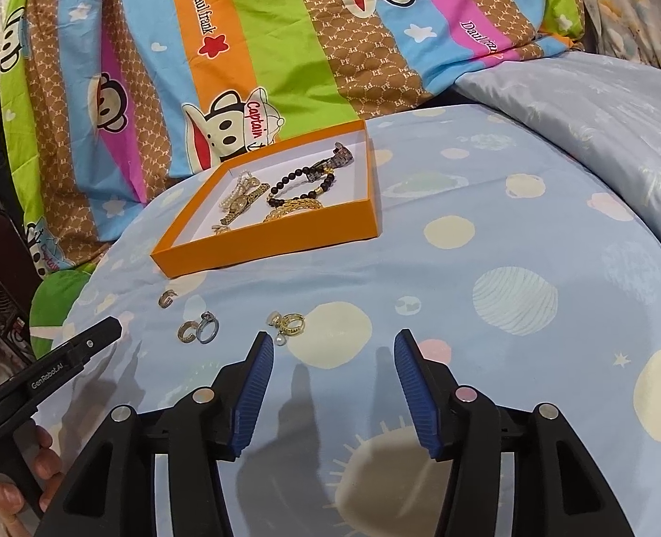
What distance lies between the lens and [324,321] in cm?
16.7

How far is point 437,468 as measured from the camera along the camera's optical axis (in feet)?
0.301

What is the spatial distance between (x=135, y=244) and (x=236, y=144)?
276mm

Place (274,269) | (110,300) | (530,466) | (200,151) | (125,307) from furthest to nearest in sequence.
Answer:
(200,151), (110,300), (125,307), (274,269), (530,466)

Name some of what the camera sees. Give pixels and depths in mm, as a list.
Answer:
- blanket [255,44]: 468 mm

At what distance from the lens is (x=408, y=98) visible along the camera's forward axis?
43.3 centimetres

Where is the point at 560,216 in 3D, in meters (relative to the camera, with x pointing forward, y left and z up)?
(0.160, -0.165, 0.037)

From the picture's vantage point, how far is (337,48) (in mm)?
450

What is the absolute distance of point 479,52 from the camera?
0.396 meters

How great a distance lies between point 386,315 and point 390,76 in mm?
453

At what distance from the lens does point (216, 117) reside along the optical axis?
1.647ft

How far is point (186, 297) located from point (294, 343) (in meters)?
0.125

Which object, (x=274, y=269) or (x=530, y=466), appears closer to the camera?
(x=530, y=466)

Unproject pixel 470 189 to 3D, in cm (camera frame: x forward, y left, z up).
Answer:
(21.2, -11.3, 6.4)

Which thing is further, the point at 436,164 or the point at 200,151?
the point at 200,151

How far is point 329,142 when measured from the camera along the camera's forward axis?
1.162 ft

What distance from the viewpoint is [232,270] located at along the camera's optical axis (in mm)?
232

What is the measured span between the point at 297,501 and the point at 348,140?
368 millimetres
